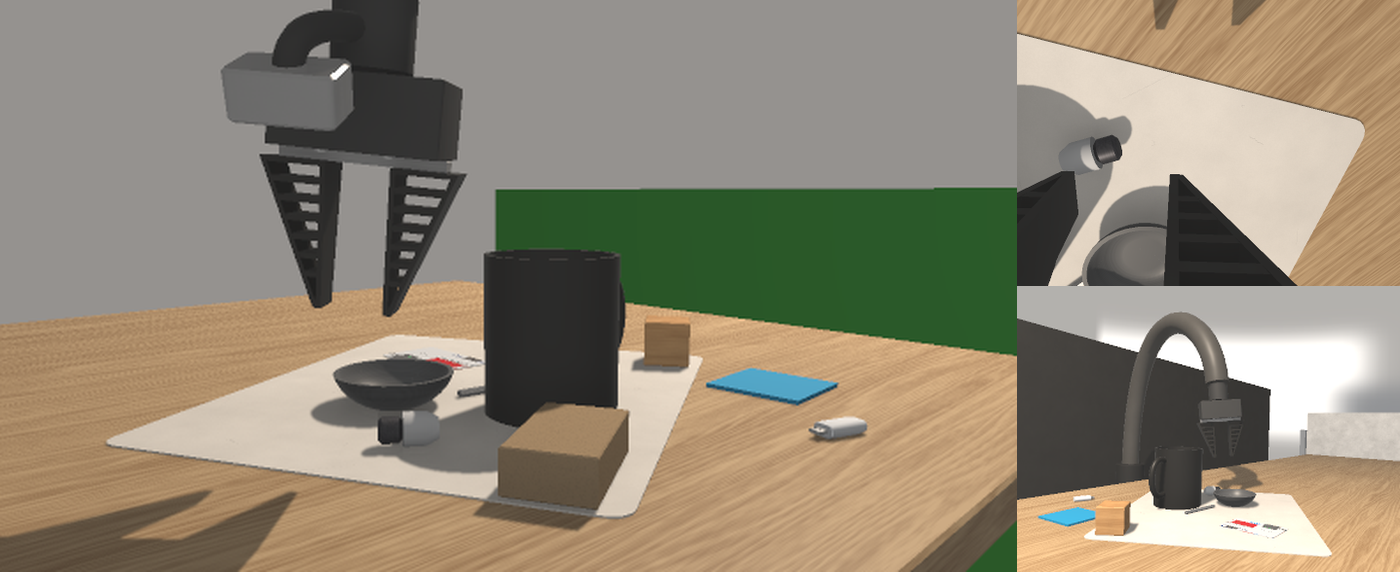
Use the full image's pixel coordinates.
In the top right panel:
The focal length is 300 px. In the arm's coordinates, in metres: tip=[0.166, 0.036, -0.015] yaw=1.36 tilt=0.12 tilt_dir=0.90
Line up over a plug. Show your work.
Plug: pixel (1090, 154)
Where the gripper would land: (1131, 120)
Offset right in the picture ≈ -0.022 m
Offset up in the picture ≈ -0.013 m
Picture right, in the arm's axes = (cos(yaw), sin(yaw)) = (cos(1.36), sin(1.36)) = (0.209, 0.978)
Picture up, in the arm's axes = (-sin(yaw), cos(yaw)) = (-0.978, 0.209)
Move = offset right · picture right + offset up · picture up = -0.022 · (0.209, 0.978) + (-0.013) · (-0.978, 0.209) = (0.008, -0.024) m
Goal = tip + move = (0.166, 0.036) + (0.008, -0.024) = (0.174, 0.012) m
Length of the move = √(0.008² + (-0.024)²) = 0.025 m
Lined up to begin with (within 0.02 m)? 0.025 ≥ 0.02, so no
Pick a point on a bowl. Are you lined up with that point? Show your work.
Bowl: pixel (1128, 269)
Where the gripper would land: (1131, 120)
Offset right in the picture ≈ -0.005 m
Offset up in the picture ≈ -0.116 m
Picture right, in the arm's axes = (cos(yaw), sin(yaw)) = (cos(1.36), sin(1.36)) = (0.209, 0.978)
Picture up, in the arm's axes = (-sin(yaw), cos(yaw)) = (-0.978, 0.209)
Move = offset right · picture right + offset up · picture up = -0.005 · (0.209, 0.978) + (-0.116) · (-0.978, 0.209) = (0.112, -0.029) m
Goal = tip + move = (0.166, 0.036) + (0.112, -0.029) = (0.278, 0.007) m
Length of the move = √(0.112² + (-0.029)²) = 0.116 m
Lined up (within 0.02 m)? 0.116 ≥ 0.02, so no
